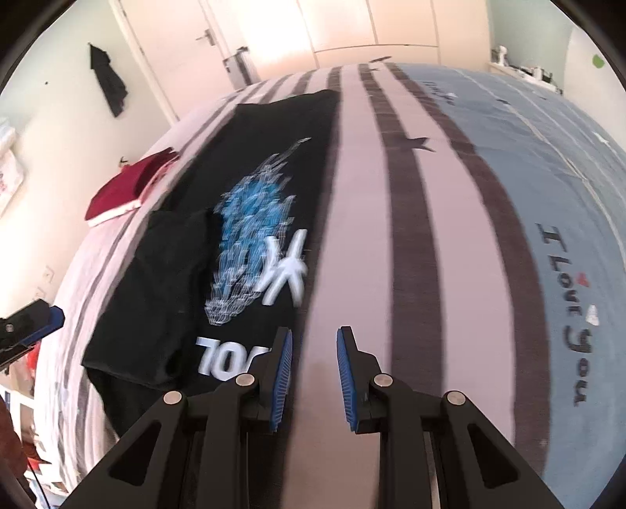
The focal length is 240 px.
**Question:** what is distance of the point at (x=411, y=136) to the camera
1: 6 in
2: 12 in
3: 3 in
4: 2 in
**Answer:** 2

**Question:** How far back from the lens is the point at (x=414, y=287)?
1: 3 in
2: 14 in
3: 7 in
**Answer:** 3

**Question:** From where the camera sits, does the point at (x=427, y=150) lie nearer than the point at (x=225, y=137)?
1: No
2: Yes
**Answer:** 2

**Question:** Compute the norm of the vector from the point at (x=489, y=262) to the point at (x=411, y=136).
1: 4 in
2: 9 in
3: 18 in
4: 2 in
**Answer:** 2

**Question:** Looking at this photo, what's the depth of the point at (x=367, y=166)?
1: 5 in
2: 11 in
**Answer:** 2

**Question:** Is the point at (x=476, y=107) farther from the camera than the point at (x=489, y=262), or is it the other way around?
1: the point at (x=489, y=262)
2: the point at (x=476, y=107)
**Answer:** 2

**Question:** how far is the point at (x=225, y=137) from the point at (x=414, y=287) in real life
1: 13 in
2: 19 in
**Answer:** 2

